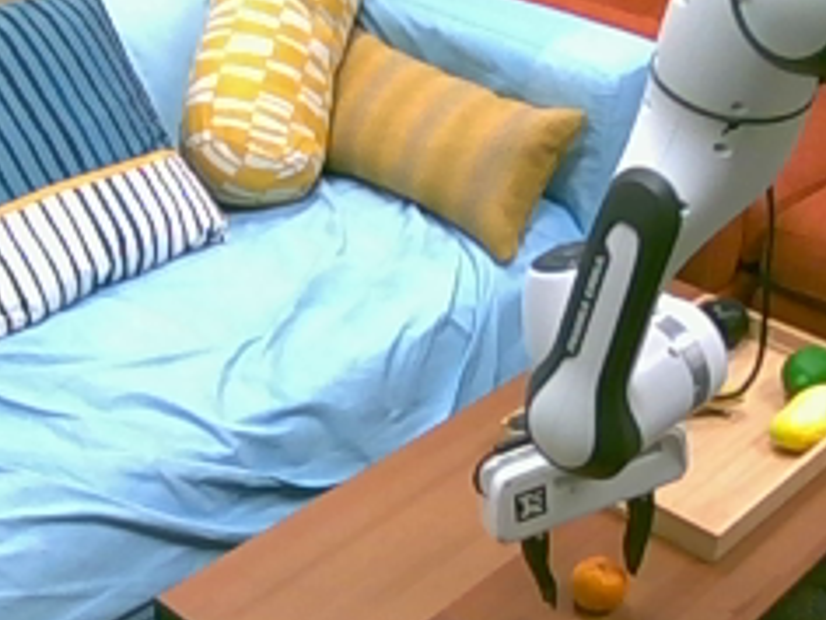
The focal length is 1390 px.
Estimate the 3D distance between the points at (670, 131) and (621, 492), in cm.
41.0
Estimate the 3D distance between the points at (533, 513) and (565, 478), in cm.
4.1
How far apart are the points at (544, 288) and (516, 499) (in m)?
0.195
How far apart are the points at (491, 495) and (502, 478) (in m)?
0.020
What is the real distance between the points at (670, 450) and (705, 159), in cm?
38.6
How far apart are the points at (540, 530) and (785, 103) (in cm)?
46.8
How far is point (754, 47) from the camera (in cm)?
86.7
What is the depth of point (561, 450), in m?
1.045
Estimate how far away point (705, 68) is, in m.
0.889
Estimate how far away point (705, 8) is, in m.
0.875
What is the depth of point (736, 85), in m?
0.885
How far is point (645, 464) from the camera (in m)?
1.244
